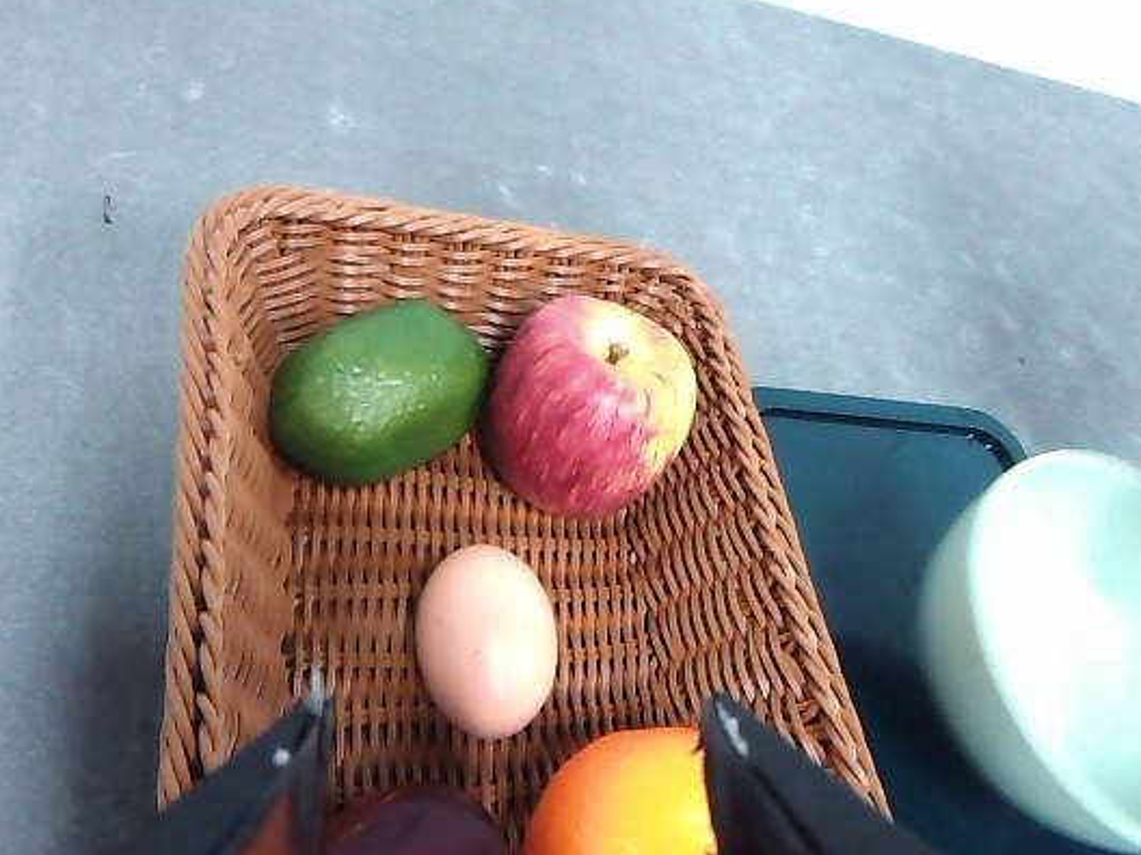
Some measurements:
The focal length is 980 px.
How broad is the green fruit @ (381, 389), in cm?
5.2 centimetres

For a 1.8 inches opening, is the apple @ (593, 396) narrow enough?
No

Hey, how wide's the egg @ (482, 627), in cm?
4.3 centimetres

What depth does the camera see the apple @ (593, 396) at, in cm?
31.7 centimetres

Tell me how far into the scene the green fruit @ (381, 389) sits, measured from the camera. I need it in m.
0.309 metres

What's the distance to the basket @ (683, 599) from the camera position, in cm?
34.9 centimetres

